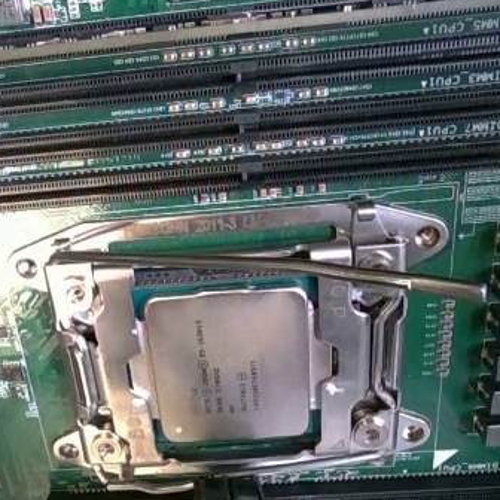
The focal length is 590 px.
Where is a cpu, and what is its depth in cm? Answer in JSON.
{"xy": [226, 365], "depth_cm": 14.4}
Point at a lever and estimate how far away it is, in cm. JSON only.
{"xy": [304, 267], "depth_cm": 13.4}
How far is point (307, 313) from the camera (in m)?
0.138
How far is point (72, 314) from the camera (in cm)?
14.4
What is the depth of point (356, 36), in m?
0.118
